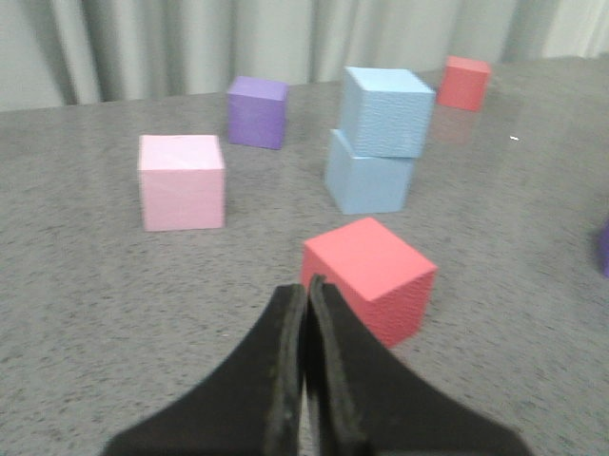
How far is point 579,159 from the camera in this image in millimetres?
596

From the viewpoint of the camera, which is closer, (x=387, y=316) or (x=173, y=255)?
(x=387, y=316)

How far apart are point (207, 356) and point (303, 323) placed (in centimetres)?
20.6

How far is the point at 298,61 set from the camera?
2.324 ft

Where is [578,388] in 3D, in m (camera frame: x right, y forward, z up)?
(0.175, 0.301, -0.116)

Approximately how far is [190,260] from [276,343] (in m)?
0.288

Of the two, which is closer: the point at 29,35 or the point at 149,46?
the point at 29,35

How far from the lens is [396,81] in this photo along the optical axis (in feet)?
1.313

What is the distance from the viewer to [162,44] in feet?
2.088

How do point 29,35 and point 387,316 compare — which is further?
point 29,35

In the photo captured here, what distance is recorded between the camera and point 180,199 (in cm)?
37.4

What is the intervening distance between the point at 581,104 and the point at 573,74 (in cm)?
19.5

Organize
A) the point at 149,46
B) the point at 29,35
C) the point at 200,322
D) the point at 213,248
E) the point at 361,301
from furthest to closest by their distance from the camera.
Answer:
the point at 149,46 > the point at 29,35 > the point at 213,248 > the point at 200,322 > the point at 361,301

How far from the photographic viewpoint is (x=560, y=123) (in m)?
0.699

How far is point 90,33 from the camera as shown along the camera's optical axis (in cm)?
57.1

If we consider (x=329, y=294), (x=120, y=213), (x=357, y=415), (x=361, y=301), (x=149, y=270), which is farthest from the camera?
(x=120, y=213)

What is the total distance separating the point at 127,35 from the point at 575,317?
0.564 m

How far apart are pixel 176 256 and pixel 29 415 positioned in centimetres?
14.4

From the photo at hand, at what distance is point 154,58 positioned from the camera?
62.9 cm

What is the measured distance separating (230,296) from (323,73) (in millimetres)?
507

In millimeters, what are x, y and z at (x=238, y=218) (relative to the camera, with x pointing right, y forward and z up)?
(-59, 413, -11)

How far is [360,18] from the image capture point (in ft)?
2.400

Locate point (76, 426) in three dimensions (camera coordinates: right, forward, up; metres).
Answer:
(-0.120, 0.247, -0.115)
